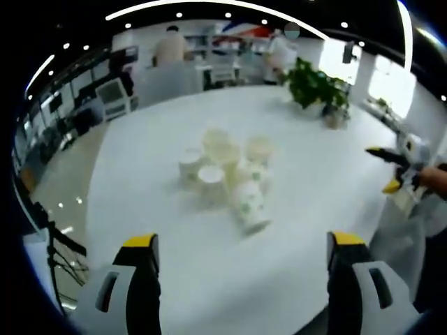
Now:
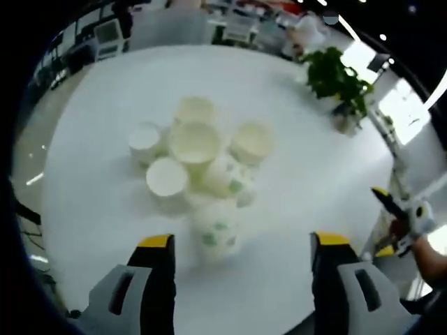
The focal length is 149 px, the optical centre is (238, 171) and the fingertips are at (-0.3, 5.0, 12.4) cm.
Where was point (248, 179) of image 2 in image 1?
[263, 170]
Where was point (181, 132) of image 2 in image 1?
[213, 150]
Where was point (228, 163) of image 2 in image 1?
[247, 163]
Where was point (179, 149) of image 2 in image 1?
[214, 159]
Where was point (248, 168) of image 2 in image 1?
[261, 165]
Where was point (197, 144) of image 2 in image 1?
[225, 155]
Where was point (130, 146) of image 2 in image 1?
[180, 162]
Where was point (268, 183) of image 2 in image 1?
[280, 177]
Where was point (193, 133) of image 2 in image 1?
[221, 149]
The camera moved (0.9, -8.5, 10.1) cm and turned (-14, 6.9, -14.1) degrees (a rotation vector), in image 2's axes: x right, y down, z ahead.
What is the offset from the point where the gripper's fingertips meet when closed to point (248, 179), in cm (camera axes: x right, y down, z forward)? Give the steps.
In image 1: (263, 170)
Lens distortion: small
Corrected for the turn = (263, 170) rotated by (14, -6.9, 14.1) degrees = (249, 137)
Parallax in y = 137 - 179 = -42 px
Pixels from centre = 137 - 171 = -34 px
Depth = (focal length · move down - pixels from centre · move ahead) / parallax = (149 · (-8.5) - (-34) · 10.1) / (-42) = (-1266.5 - (-343.4)) / (-42) = -923.1 / (-42) = 22.0 cm
Right of the camera = (x - centre x) · depth / focal length = (248 - 238) · 22.0 / 149 = 1.5 cm
Down from the camera = (y - centre y) · depth / focal length = (179 - 171) · 22.0 / 149 = 1.2 cm
From the fingertips = (right, down, depth) - fingertips = (1.5, 1.2, 22.0) - (-0.3, 5.0, 12.4) = (1.8, -3.8, 9.6) cm
Would closing now pinch that exact spot? no
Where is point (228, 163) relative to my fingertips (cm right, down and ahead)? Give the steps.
In image 1: (247, 163)
Lens distortion: small
Corrected for the turn = (247, 163) rotated by (14, -6.9, 14.1) degrees = (235, 126)
Parallax in y = 126 - 163 = -37 px
Pixels from centre = 126 - 171 = -45 px
Depth = (focal length · move down - pixels from centre · move ahead) / parallax = (149 · (-8.5) - (-45) · 10.1) / (-37) = (-1266.5 - (-454.5)) / (-37) = -812 / (-37) = 21.9 cm
Right of the camera = (x - centre x) · depth / focal length = (228 - 238) · 21.9 / 149 = -1.5 cm
Down from the camera = (y - centre y) · depth / focal length = (163 - 171) · 21.9 / 149 = -1.2 cm
From the fingertips = (right, down, depth) - fingertips = (-1.5, -1.2, 21.9) - (-0.3, 5.0, 12.4) = (-1.2, -6.2, 9.5) cm
Would closing now pinch that exact spot? no
